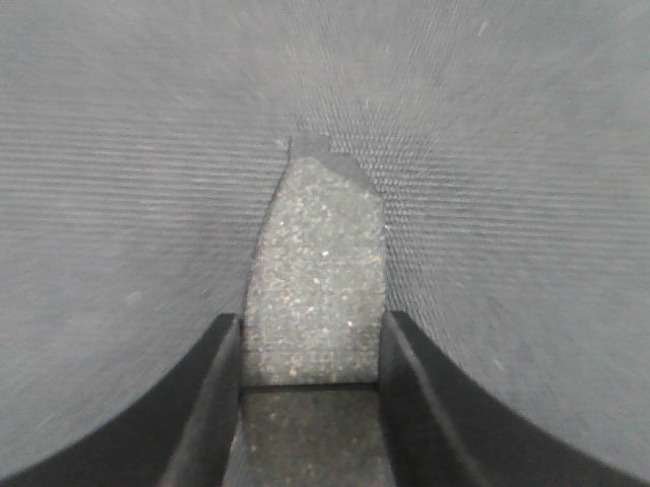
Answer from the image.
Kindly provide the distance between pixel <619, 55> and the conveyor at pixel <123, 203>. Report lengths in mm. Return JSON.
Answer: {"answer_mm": 179}
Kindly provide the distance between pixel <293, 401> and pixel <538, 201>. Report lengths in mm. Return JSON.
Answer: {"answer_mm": 109}
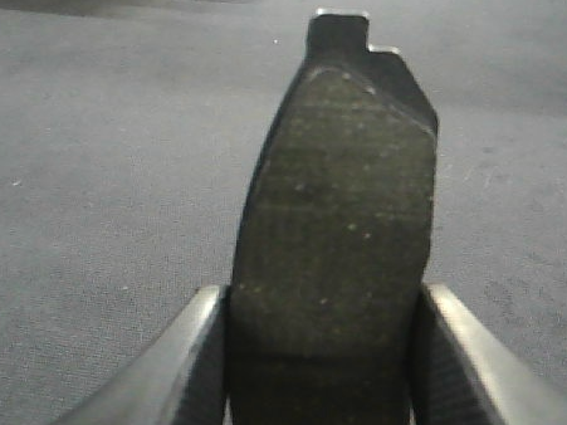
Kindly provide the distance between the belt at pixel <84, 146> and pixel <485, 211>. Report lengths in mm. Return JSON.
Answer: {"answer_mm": 389}
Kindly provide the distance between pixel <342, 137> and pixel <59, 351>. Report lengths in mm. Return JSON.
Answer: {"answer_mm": 360}
